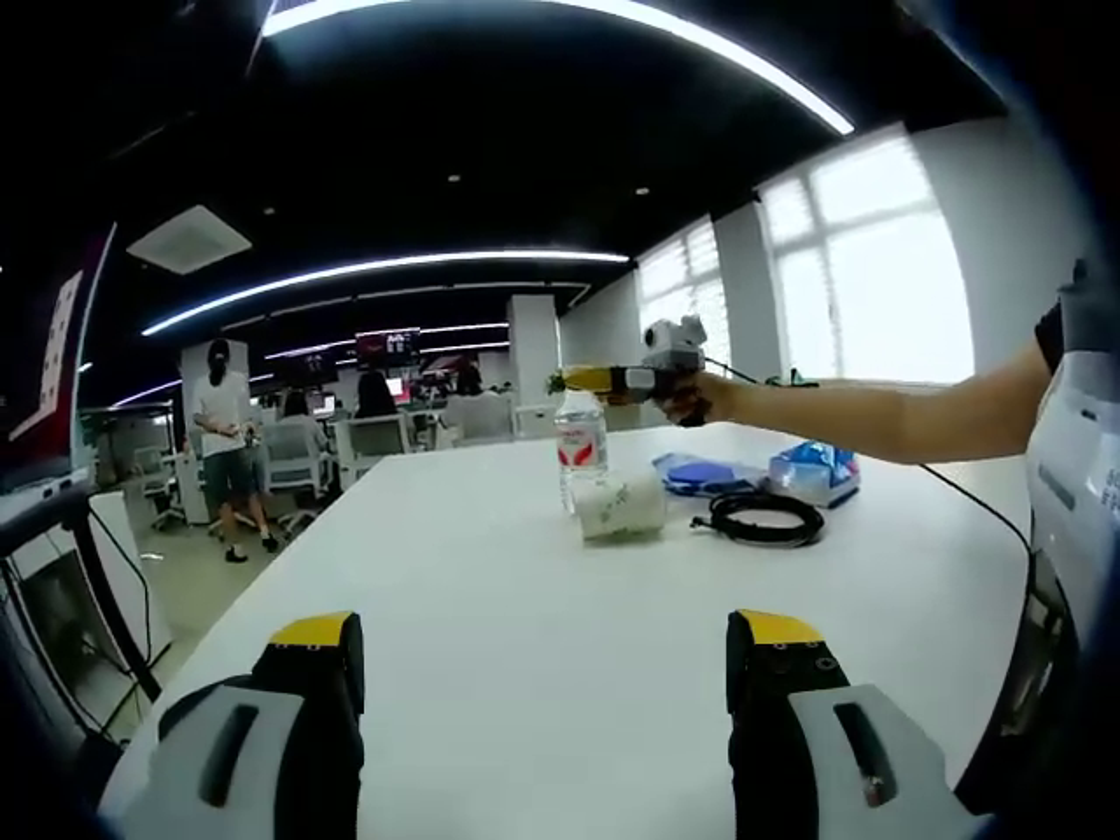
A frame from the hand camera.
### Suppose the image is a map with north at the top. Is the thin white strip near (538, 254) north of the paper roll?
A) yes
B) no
A

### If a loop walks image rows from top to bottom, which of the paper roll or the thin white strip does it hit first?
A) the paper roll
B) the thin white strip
B

